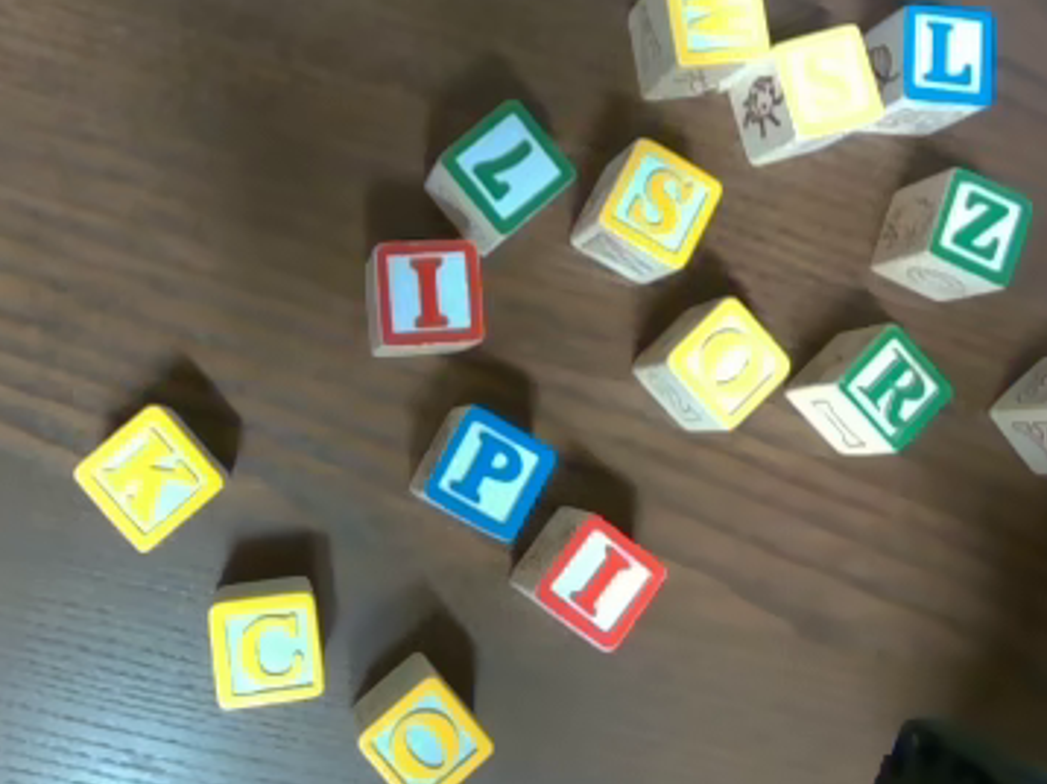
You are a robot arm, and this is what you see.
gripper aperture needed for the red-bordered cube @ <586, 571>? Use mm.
37
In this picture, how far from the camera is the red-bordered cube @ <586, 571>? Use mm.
275
